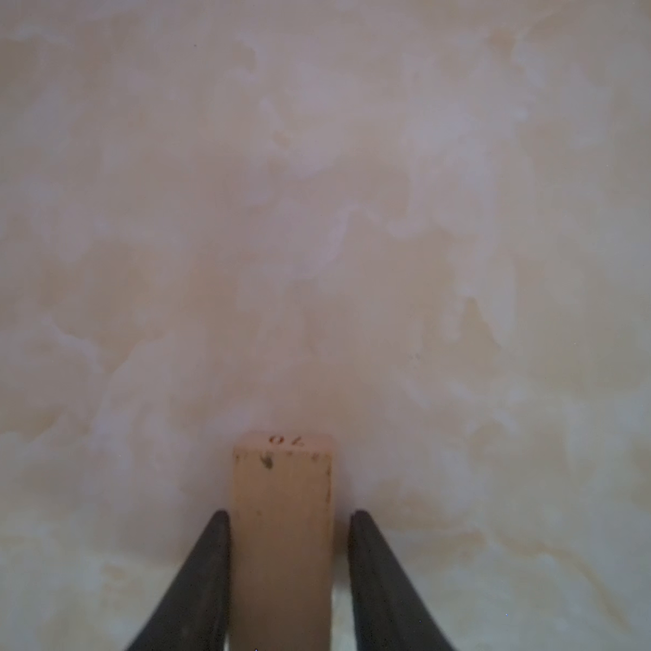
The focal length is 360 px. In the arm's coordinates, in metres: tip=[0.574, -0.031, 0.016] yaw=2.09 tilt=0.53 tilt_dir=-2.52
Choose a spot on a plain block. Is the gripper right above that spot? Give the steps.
Plain block: pixel (283, 507)
Spot straight below the gripper: (291, 528)
Offset right in the image ≈ 0.000 m
Offset up in the image ≈ 0.012 m
Image right, in the arm's axes = (cos(yaw), sin(yaw)) = (cos(2.09), sin(2.09)) = (-0.496, 0.868)
Image up, in the arm's axes = (-sin(yaw), cos(yaw)) = (-0.868, -0.496)
Move = offset right × image right + offset up × image up = 0.000 × (-0.496, 0.868) + 0.012 × (-0.868, -0.496) = (-0.010, -0.006) m
Target = tip + move = (0.574, -0.031) + (-0.010, -0.006) = (0.564, -0.037) m
Length of the move = √((-0.010)² + (-0.006)²) = 0.012 m
Lined up (within 0.02 m)? 0.012 < 0.02, so yes
